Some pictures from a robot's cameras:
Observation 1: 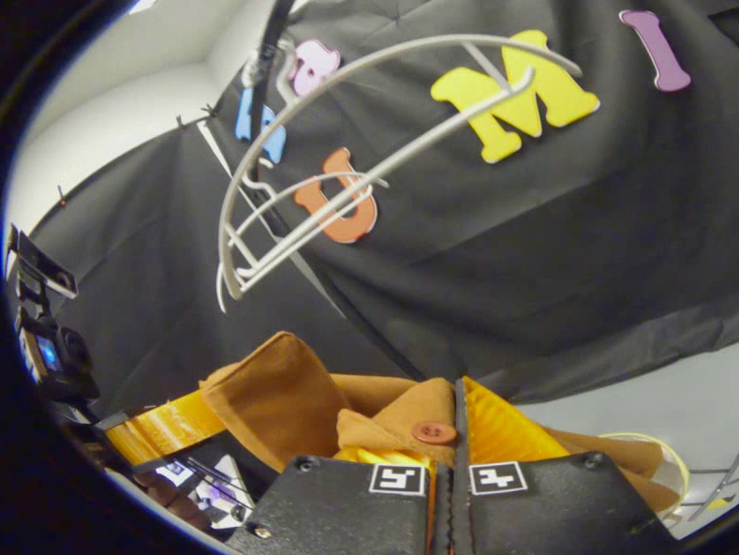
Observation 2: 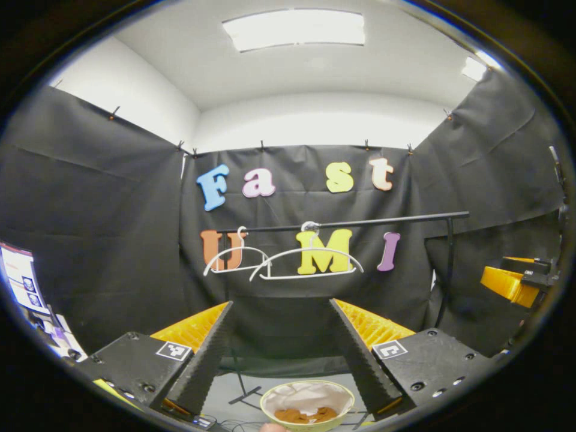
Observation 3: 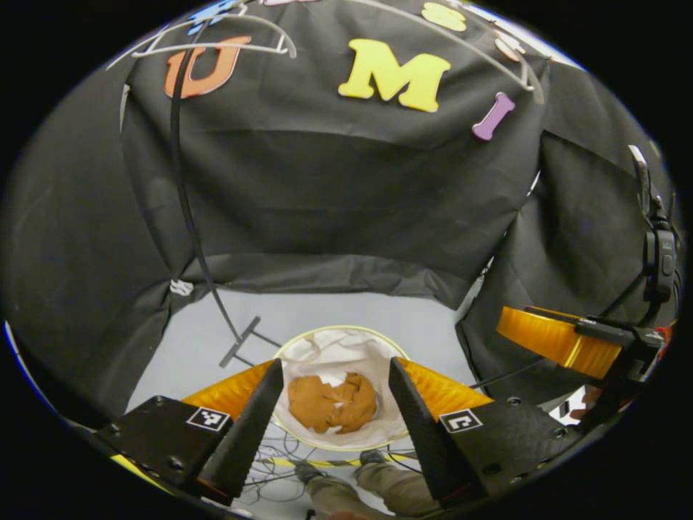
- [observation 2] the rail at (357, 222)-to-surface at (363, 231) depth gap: 572 millimeters
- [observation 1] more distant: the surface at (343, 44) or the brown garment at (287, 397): The surface at (343, 44)
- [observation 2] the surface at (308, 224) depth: 573 millimeters
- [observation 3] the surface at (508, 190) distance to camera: 727 millimeters
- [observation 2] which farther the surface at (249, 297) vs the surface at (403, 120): The surface at (403, 120)
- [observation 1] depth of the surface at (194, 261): 1026 millimeters
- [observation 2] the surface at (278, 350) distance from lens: 956 millimeters
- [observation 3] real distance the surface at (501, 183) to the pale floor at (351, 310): 958 millimeters
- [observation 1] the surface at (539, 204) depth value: 666 millimeters
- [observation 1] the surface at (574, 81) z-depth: 431 millimeters
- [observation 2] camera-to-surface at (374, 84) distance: 1595 millimeters
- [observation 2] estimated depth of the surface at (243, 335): 995 millimeters
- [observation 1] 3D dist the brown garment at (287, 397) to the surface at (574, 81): 823 millimeters
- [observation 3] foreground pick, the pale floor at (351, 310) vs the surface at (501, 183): The surface at (501, 183)
